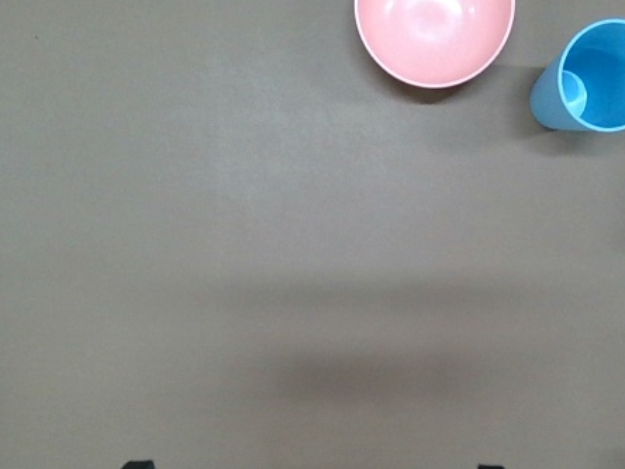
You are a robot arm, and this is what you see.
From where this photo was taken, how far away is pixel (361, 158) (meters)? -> approximately 0.526 m
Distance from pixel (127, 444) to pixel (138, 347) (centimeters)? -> approximately 10.5 cm
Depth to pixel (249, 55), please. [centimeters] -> approximately 52.6 cm
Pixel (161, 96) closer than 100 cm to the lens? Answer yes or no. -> yes
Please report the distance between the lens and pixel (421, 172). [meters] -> approximately 0.524 m
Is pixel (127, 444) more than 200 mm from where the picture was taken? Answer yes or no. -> yes
